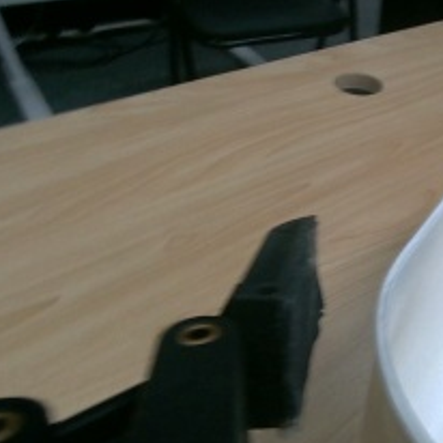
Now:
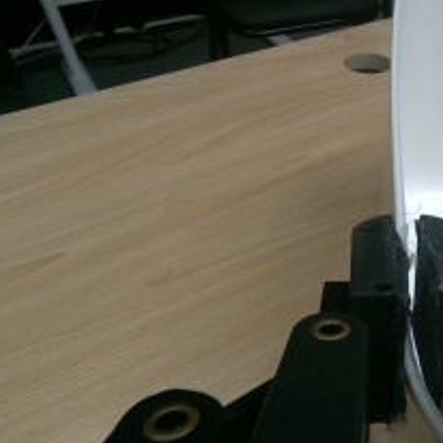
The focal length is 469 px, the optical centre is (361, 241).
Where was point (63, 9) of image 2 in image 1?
[4, 11]
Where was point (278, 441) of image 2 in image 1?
on the gripper
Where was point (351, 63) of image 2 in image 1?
[341, 83]
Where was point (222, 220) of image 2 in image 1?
[230, 256]
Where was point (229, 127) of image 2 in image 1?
[224, 153]
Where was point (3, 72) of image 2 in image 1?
out of view
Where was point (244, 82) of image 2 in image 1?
[233, 103]
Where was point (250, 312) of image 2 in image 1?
hidden
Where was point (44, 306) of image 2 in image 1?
[41, 361]
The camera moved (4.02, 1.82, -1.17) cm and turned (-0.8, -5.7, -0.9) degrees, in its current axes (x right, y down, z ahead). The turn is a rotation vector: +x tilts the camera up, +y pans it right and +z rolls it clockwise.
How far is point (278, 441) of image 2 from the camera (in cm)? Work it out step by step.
Same point in image 1: it moves with the camera, so can't triangulate
Depth ≈ 5.3 cm
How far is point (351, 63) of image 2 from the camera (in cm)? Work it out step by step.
Same point in image 1: (341, 83)
Lens distortion: small
With the camera's turn undone = (341, 83) rotated by (0.8, 5.7, 0.9) degrees = (390, 76)
Disparity in x = 390 - 351 = 39 px
Pixels from centre = 390 - 361 = 29 px
Depth = (focal length · move right - pixels from centre · move ahead) / disparity = (469 · 4.02 - 29 · (-1.17)) / 39 = (1885.38 - (-33.93)) / 39 = 1919.31 / 39 = 49.2 cm
